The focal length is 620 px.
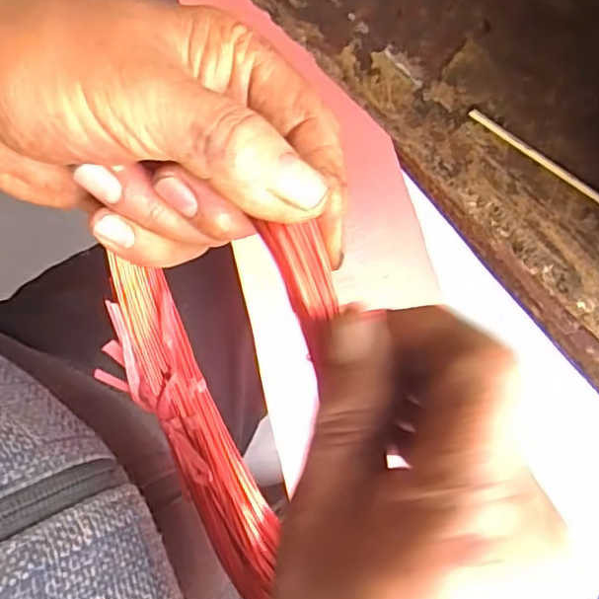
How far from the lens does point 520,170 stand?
310mm

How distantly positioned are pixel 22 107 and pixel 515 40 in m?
0.260

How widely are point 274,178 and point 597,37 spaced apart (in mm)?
241

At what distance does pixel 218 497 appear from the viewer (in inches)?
10.63

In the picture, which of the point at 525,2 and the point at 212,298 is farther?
the point at 212,298

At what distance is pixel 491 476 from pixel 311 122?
0.418ft

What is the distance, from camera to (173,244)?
0.756ft

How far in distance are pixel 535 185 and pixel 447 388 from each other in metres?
0.188

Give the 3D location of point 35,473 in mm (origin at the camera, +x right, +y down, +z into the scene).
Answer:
(-75, 49, 176)

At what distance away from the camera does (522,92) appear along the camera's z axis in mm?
323

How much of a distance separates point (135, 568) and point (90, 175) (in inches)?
4.96

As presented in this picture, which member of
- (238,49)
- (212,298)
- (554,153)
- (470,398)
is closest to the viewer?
(470,398)

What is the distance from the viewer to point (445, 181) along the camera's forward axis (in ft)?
1.025

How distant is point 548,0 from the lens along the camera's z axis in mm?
334

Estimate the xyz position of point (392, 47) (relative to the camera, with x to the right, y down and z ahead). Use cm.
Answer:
(4.9, -13.2, 32.5)

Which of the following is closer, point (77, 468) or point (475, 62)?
point (77, 468)

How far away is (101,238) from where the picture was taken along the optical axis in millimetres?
222

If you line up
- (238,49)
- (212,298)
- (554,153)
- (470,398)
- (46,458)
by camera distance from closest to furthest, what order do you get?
1. (470,398)
2. (46,458)
3. (238,49)
4. (554,153)
5. (212,298)

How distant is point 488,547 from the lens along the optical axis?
5.73 inches

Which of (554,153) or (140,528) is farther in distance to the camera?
(554,153)

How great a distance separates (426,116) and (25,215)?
0.278 metres

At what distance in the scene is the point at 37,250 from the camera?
44.3 cm

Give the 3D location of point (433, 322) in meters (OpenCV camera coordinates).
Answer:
(0.039, 0.007, 0.177)
